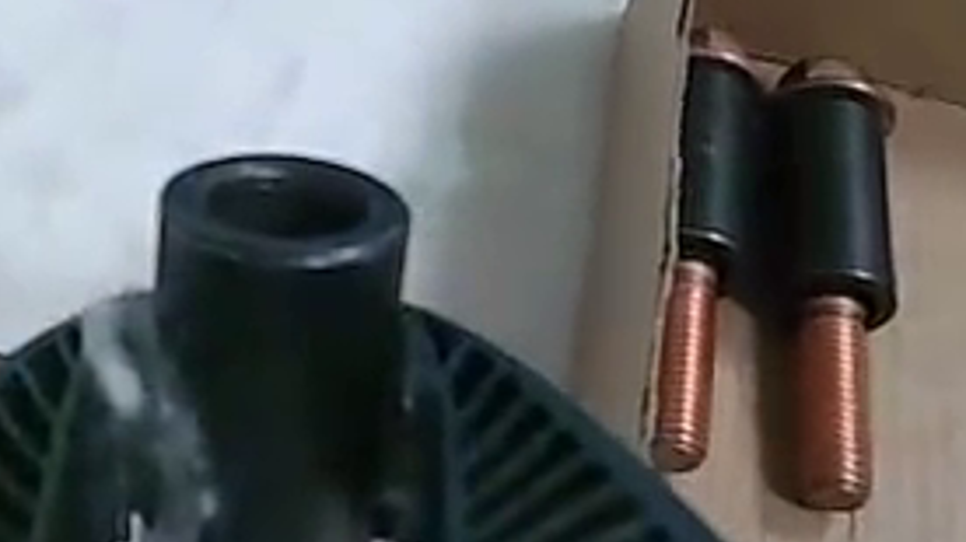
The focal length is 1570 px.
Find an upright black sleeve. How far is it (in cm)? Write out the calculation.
Position in the image: (278, 382)
Opposite edges: (188, 406), (397, 417)
Size in pixels = √((397 - 188)² + (417 - 406)²) = 209 px
True size ≈ 1.7 cm
Depth = focal length × true size / size in pixels = 1570 × 1.7 / 209 = 12.8 cm
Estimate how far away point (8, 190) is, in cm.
25.1
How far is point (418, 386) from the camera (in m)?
0.12
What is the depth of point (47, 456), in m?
0.11
